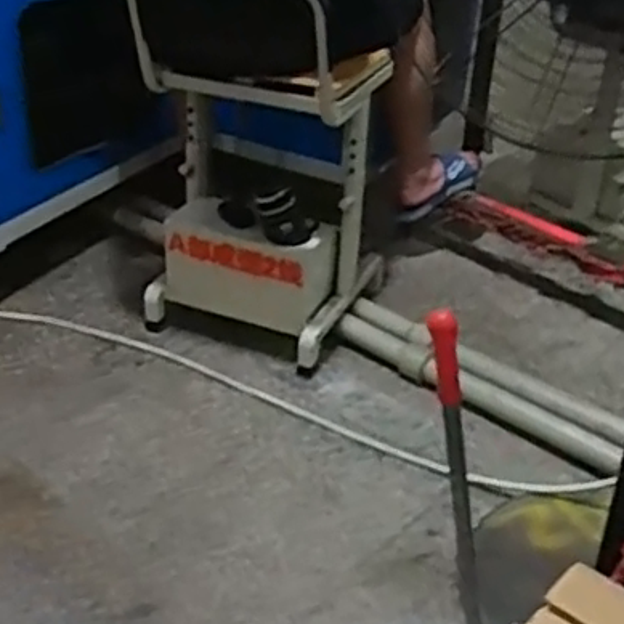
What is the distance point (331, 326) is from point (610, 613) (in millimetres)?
1240

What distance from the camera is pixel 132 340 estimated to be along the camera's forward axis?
1.918 metres

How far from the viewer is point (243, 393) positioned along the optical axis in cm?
177.3

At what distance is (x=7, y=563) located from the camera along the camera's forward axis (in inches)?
55.81

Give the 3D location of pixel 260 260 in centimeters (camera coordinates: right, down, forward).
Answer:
(-10.0, -10.0, 175.7)

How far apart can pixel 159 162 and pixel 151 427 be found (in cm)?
69.0

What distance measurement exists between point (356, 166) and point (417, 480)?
588mm

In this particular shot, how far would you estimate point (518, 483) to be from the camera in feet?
5.077

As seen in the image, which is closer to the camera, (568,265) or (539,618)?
(539,618)

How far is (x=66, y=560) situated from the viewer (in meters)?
1.425

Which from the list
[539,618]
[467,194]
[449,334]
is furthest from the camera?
[467,194]

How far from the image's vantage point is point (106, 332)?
1961 mm

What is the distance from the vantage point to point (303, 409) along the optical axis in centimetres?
174.6

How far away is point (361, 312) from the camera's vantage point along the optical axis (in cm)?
191.7

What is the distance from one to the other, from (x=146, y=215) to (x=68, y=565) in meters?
0.991

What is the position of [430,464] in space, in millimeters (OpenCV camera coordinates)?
(210, 269, 1619)

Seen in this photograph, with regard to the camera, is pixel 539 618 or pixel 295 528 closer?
pixel 539 618

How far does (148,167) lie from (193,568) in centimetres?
100.3

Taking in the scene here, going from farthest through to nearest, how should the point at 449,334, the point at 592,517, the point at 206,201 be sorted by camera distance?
1. the point at 206,201
2. the point at 592,517
3. the point at 449,334

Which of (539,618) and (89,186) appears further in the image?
(89,186)

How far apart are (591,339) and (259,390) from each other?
0.717 metres

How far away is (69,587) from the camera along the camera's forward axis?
4.513 feet

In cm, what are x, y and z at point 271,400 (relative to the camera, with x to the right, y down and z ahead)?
(-7.8, 17.0, 176.3)
